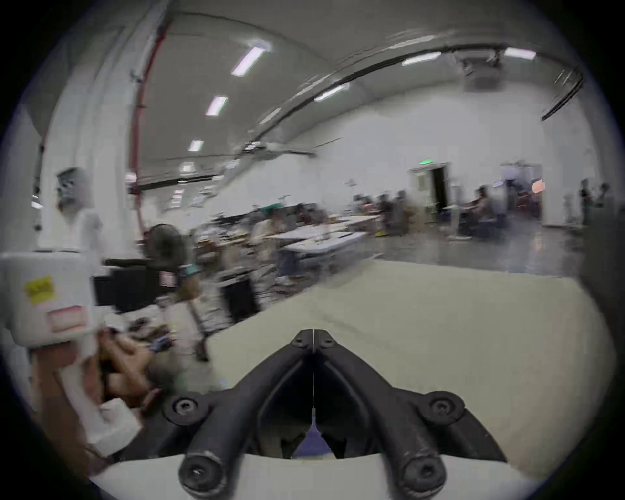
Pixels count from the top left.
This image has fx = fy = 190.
- Need the closer of the spot at (456, 247) and the spot at (227, 350) to the camera. Answer in a sentence.
- Of the spot at (456, 247) and the spot at (227, 350), nearest the camera position is the spot at (227, 350).
- Relative to the camera, is the spot at (438, 243) nearer than the spot at (384, 297)? Answer yes or no.
- no
- Determine whether the spot at (402, 266) or the spot at (313, 123) is closer to the camera. Answer in a sentence.
- Of the spot at (313, 123) and the spot at (402, 266), the one nearer the lens is the spot at (402, 266).
- If you stretched a string from the spot at (438, 243) straight to the spot at (456, 247), how long would it be? Give it in m. Answer in a sentence.
- Measured in 3D, the distance from the spot at (438, 243) to the spot at (456, 247) is 0.47 metres.
- Could you estimate how far the spot at (368, 292) is from the camera? Give it in m. Answer in a sentence.
- Looking through the camera, the spot at (368, 292) is about 1.05 metres away.
- What distance separates the spot at (384, 297) from the spot at (402, 266)? Give it in m. Answer in a sentence.
- Taking depth into account, the spot at (384, 297) and the spot at (402, 266) are 0.53 metres apart.
- how far apart the spot at (227, 350) and the spot at (368, 292)
Give it in m. Answer in a sentence.
- distance from the spot at (227, 350) to the spot at (368, 292) is roughly 0.82 metres
